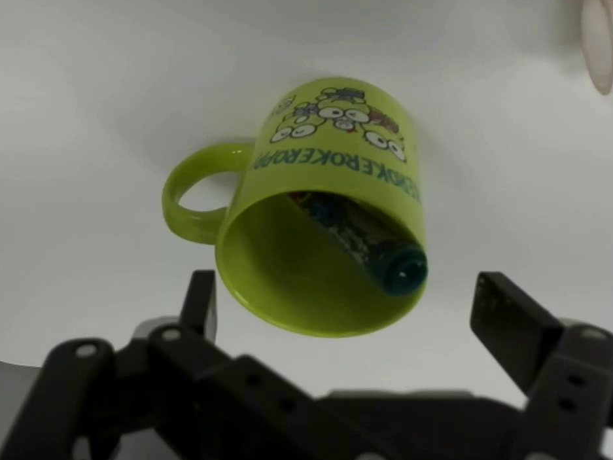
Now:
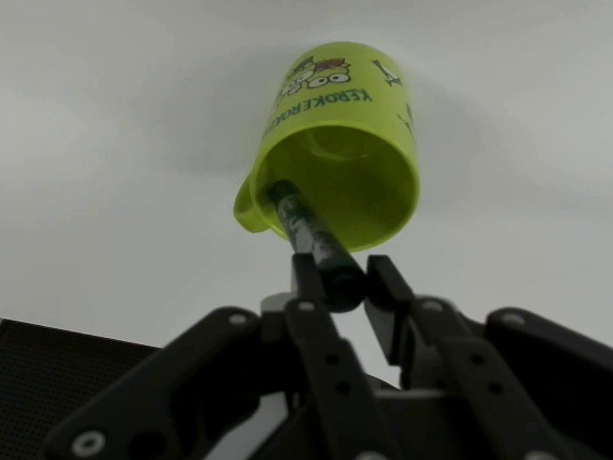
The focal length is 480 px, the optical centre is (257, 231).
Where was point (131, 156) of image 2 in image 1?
out of view
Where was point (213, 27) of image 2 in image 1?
[37, 50]
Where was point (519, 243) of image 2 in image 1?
hidden
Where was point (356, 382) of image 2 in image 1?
on the gripper
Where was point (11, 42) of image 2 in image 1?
out of view
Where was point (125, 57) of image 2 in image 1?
out of view
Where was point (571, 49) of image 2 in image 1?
hidden
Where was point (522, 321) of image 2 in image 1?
on the gripper
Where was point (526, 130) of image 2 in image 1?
hidden
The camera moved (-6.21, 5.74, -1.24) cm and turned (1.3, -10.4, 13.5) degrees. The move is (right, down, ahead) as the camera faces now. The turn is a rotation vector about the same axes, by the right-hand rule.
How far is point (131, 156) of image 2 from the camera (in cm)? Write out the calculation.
In image 1: out of view, so can't triangulate
Depth by eye ≈ 37.1 cm
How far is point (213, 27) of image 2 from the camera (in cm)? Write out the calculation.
In image 1: (37, 50)
Lens distortion: small
Without the rotation = (37, 50) rotated by (-1.3, 10.4, -13.5) degrees = (104, 116)
Disparity in x = 104 - 213 = -109 px
Pixels from centre = 104 - 257 = -153 px
Depth = (focal length · move right - pixels from centre · move ahead) / disparity = (480 · (-6.21) - (-153) · (-1.24)) / (-109) = (-2980.8 - 189.72) / (-109) = -3170.52 / (-109) = 29.1 cm
